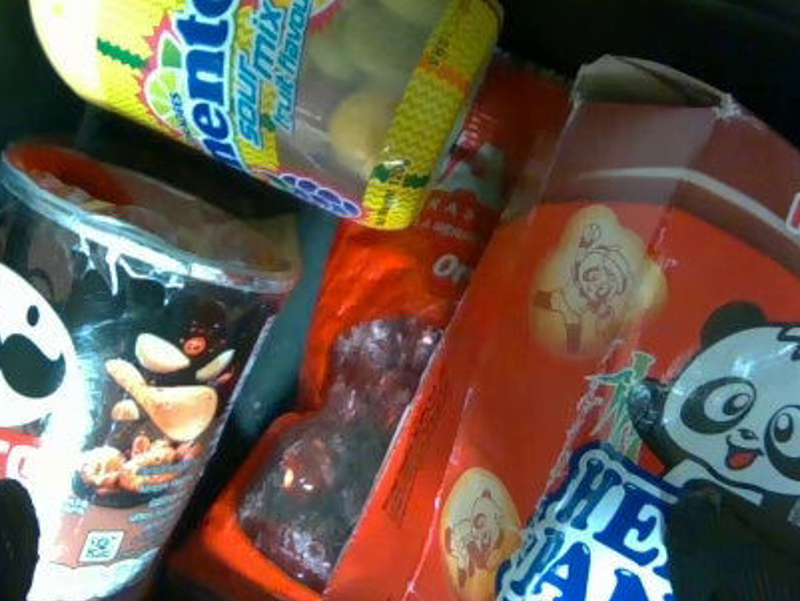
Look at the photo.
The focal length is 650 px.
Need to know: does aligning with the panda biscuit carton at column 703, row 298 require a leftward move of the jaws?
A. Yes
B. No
B

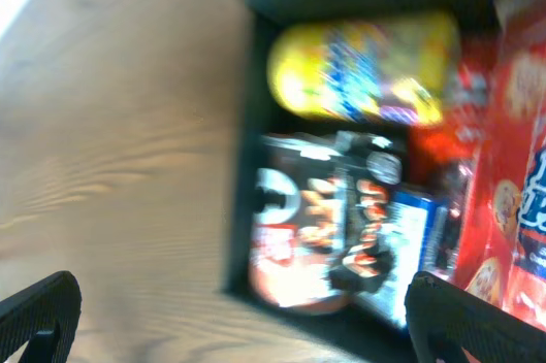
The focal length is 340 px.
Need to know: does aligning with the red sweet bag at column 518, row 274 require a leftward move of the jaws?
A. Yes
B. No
B

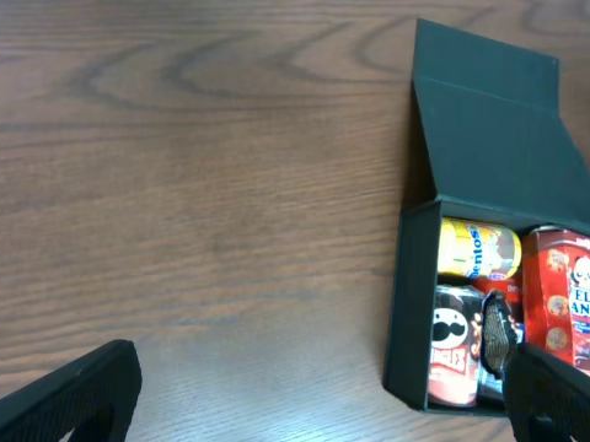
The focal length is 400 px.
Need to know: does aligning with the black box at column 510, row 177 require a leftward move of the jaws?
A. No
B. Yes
A

